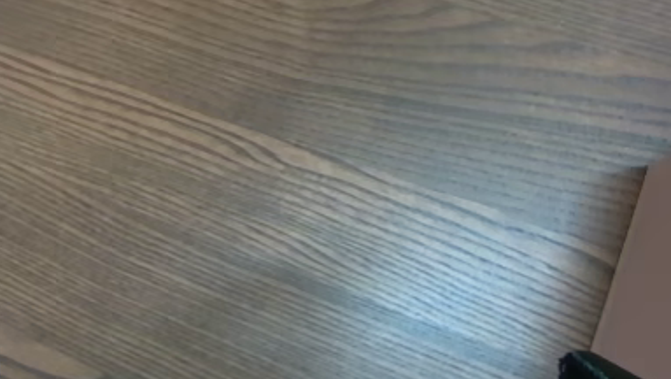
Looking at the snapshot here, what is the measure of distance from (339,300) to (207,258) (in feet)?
0.258

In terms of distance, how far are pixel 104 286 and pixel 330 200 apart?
140 millimetres

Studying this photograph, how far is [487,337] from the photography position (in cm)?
31.8

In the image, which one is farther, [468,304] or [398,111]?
[398,111]

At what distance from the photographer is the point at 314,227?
33.1 cm

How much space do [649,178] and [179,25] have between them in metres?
0.297

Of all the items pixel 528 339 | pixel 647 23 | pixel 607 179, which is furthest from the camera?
pixel 647 23

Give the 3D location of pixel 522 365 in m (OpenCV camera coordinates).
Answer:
(0.099, 0.093, 0.315)

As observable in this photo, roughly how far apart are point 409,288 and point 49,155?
0.231m

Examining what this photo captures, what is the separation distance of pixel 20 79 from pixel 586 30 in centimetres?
36.1

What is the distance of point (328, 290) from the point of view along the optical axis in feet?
1.058

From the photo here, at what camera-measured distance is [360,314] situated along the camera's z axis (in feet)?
1.049

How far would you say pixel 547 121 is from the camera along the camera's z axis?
13.72 inches

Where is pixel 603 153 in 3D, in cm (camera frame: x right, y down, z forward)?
(15.4, -2.1, 34.4)

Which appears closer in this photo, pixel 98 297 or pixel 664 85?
pixel 98 297

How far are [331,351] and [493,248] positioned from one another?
0.351ft

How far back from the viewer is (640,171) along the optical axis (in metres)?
0.342

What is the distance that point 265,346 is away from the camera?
314 millimetres

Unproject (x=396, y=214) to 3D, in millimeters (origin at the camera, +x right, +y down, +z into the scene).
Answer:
(34, 14, 333)

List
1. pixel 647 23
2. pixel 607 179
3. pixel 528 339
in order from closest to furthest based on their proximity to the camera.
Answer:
1. pixel 528 339
2. pixel 607 179
3. pixel 647 23

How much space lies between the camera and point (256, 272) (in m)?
0.324

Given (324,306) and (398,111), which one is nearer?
(324,306)

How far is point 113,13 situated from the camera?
363 mm
